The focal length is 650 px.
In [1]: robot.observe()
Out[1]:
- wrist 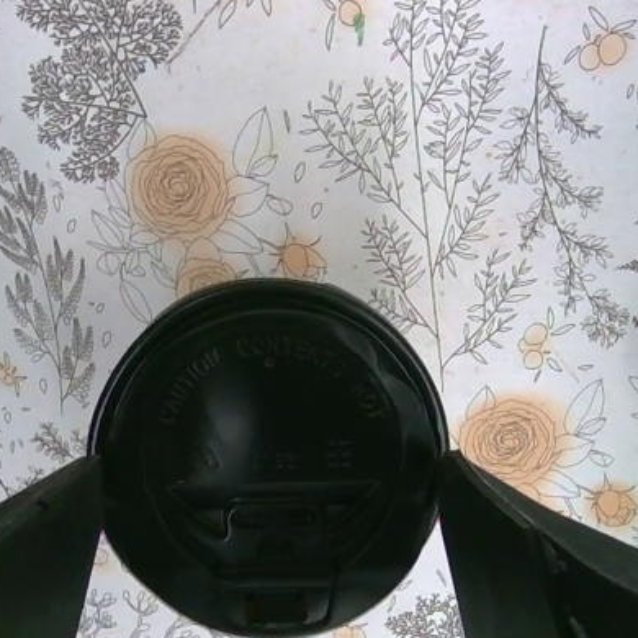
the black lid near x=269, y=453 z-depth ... 15 centimetres
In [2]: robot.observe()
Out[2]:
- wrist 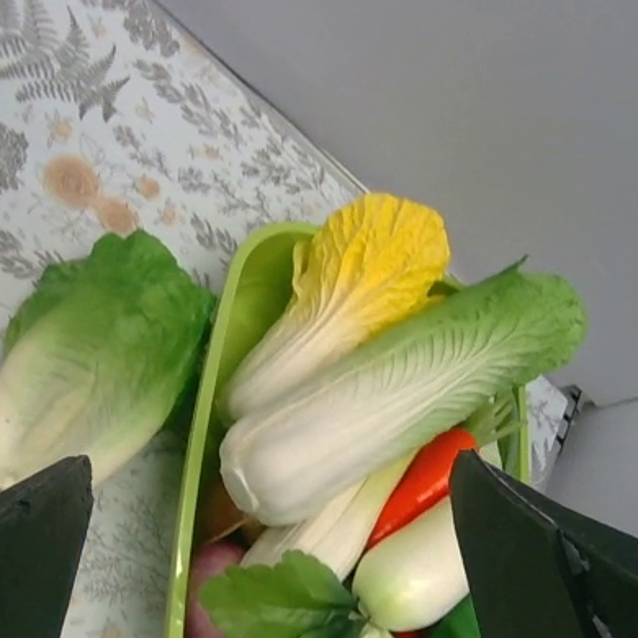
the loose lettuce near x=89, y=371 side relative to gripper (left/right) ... Left
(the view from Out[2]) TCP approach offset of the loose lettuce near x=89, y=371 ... 15 centimetres
